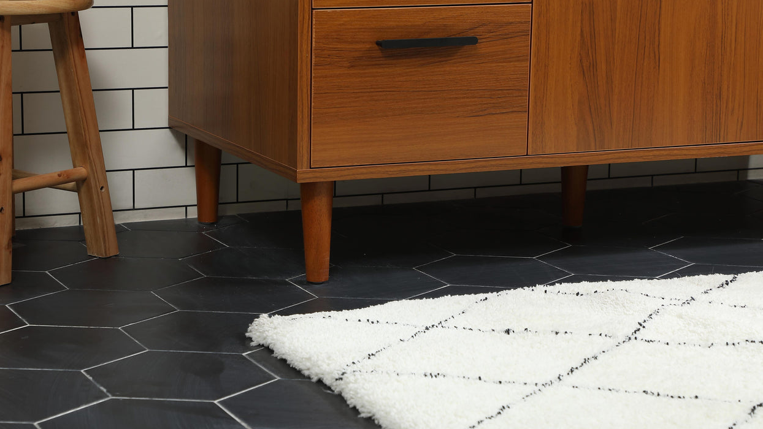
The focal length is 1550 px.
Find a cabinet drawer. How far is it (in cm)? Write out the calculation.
Position in the image: (419, 86)
Edges: (311, 96), (527, 73)
Span in the image = sqrt((527 - 311)^2 + (96 - 73)^2) = 217 px
Physical span ≈ 31.2 cm
Depth = focal length * physical span / span in the image = 1550 * 31.2 / 217 = 222.9 cm
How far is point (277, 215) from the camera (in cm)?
271.1
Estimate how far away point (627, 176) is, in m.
2.95
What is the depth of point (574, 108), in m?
2.32
